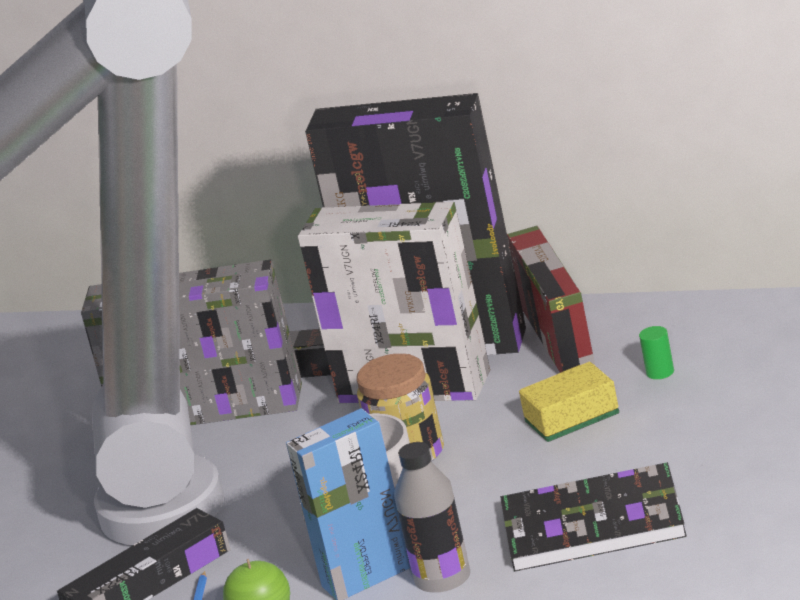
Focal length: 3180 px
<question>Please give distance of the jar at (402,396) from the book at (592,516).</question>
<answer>0.25m</answer>
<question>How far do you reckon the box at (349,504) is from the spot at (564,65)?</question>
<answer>0.74m</answer>
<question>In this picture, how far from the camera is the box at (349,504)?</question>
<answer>3.07m</answer>
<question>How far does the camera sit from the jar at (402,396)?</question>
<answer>3.25m</answer>
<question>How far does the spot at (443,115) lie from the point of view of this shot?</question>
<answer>3.34m</answer>
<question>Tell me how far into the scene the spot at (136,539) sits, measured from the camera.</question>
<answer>3.26m</answer>
